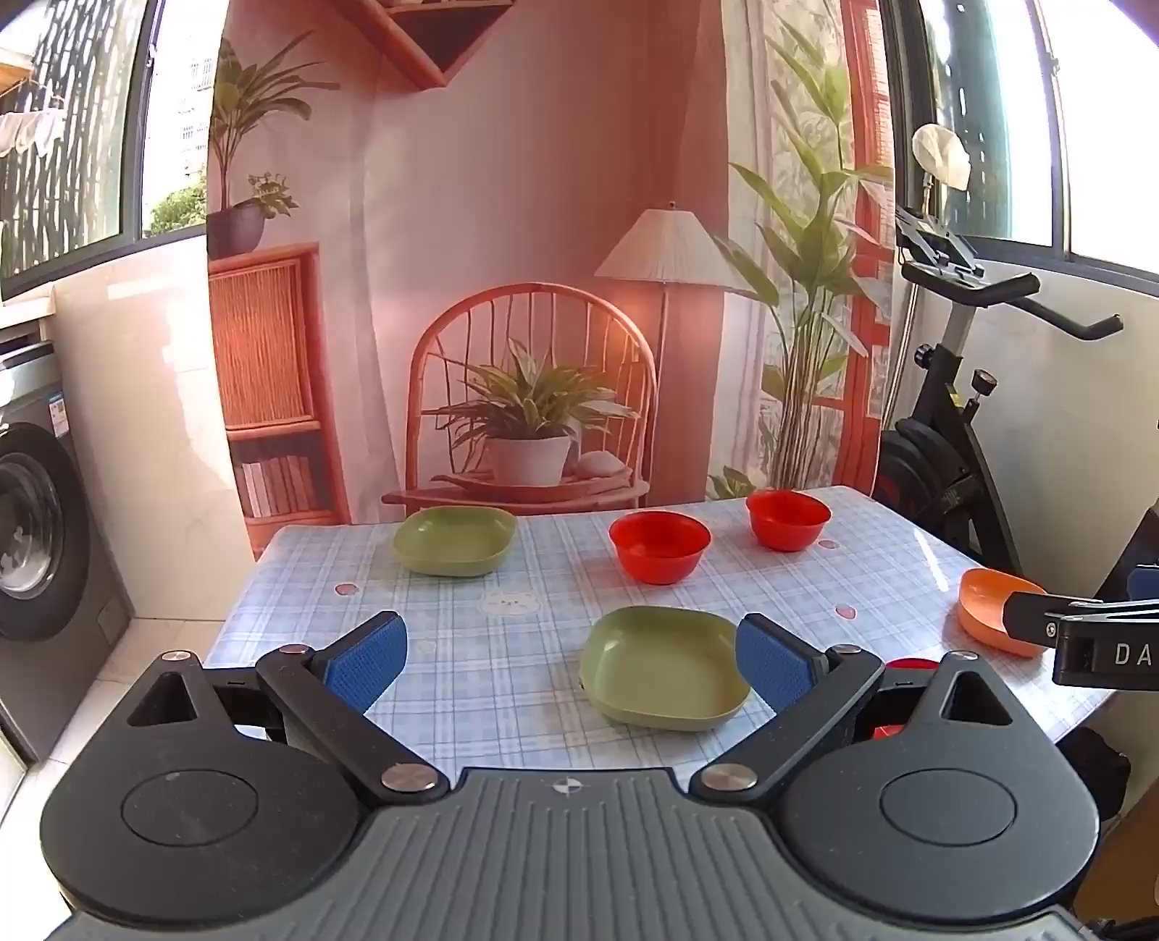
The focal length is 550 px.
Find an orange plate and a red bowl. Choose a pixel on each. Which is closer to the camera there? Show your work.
Orange plate: at (984, 589), depth: about 50.5 cm
Red bowl: at (681, 537), depth: about 61.4 cm
Depths: 50.5 < 61.4
Closer to the camera: orange plate
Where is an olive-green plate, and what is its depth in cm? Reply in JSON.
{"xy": [658, 668], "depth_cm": 44.8}
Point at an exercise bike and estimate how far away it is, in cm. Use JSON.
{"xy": [935, 478], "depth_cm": 90.2}
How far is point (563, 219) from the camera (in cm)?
70.8
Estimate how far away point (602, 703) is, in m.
0.391
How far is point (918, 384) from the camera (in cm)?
105.2
